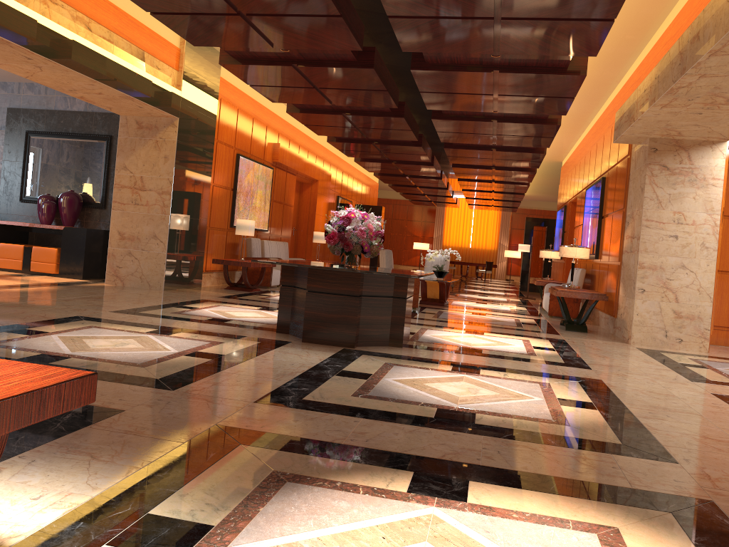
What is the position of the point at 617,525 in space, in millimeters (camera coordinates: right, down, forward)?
(944, 1033, 2353)

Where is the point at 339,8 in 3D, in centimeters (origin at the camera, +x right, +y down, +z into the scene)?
(-25, -241, 632)

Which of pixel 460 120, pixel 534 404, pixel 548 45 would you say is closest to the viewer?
pixel 534 404

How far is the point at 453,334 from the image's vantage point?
7.70 meters

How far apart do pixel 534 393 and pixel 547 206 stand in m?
29.1

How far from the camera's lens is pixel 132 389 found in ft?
12.2

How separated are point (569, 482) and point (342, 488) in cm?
104

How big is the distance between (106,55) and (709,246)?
810 centimetres

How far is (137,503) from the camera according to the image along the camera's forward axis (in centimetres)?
217

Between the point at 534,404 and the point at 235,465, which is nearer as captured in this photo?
the point at 235,465

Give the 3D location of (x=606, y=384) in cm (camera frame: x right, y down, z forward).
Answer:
(201, 113, 525)

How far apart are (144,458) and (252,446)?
0.48m

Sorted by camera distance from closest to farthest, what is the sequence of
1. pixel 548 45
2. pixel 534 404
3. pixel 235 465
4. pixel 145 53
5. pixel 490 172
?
pixel 235 465
pixel 534 404
pixel 548 45
pixel 145 53
pixel 490 172

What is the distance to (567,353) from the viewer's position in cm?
689

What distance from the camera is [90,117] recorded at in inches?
451

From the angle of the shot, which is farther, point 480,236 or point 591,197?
point 480,236

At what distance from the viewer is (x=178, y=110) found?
32.6ft

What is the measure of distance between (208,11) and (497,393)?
4853 mm

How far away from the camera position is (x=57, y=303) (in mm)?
7247

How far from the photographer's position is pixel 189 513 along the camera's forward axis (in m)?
2.13

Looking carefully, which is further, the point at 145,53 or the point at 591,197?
the point at 591,197

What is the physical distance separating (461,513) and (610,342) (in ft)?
22.0

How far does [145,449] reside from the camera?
2.71m
